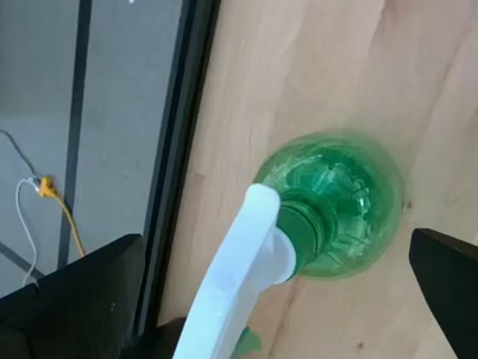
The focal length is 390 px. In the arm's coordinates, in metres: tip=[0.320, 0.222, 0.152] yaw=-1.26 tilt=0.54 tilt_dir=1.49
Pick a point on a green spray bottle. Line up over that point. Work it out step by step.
Green spray bottle: at (333, 207)
Going straight down, the gripper lands at: (352, 188)
Error right in the image ≈ -0.006 m
Error up in the image ≈ -0.008 m
Image right, in the arm's axes = (cos(yaw), sin(yaw)) = (cos(-1.26), sin(-1.26)) = (0.306, -0.952)
Image up, in the arm's axes = (-sin(yaw), cos(yaw)) = (0.952, 0.306)
Move = error right × image right + error up × image up = -0.006 × (0.306, -0.952) + (-0.008) × (0.952, 0.306) = (-0.009, 0.003) m
New position = tip + move = (0.320, 0.222) + (-0.009, 0.003) = (0.311, 0.225) m
Length of the move = √((-0.009)² + 0.003²) = 0.009 m
Lined up already (within 0.02 m)? 0.009 < 0.02, so yes
